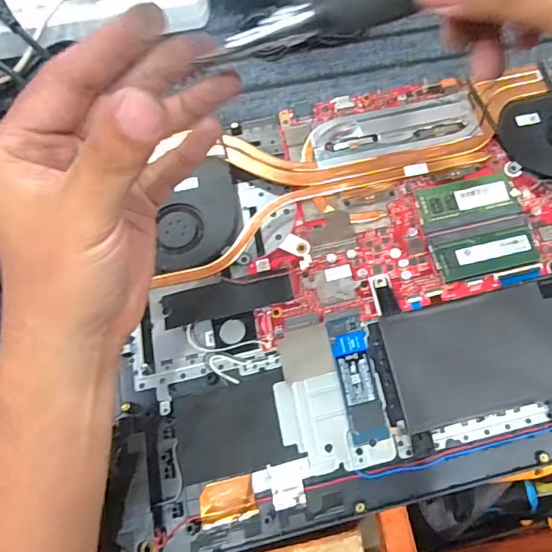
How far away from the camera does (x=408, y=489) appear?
0.276m

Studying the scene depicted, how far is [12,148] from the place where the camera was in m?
0.210

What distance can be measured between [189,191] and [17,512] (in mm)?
212

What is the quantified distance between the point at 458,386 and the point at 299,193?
17.3cm

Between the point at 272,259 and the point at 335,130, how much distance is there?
112 millimetres

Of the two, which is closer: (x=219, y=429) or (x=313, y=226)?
(x=219, y=429)

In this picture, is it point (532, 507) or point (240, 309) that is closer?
point (240, 309)

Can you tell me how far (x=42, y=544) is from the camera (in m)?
0.235

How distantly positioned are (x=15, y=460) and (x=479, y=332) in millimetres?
248

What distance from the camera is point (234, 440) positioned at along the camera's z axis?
296 mm

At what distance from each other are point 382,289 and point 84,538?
0.695 ft

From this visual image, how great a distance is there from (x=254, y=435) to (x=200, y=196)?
0.169 meters

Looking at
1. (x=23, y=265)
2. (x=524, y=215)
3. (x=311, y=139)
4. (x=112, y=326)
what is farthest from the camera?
(x=311, y=139)

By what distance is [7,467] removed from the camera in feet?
0.733

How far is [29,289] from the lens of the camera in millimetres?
214

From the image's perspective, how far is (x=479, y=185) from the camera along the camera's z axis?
32.1 centimetres

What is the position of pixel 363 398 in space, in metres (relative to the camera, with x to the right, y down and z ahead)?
(0.055, 0.074, 0.283)

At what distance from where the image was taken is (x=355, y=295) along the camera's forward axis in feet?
1.014

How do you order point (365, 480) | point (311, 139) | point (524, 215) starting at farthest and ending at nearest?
point (311, 139), point (524, 215), point (365, 480)

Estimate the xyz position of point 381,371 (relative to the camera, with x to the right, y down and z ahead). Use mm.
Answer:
(68, 60, 292)

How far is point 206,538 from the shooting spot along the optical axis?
0.281m

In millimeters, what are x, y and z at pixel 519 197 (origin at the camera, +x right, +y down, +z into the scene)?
(174, -56, 313)

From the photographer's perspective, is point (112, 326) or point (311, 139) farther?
point (311, 139)
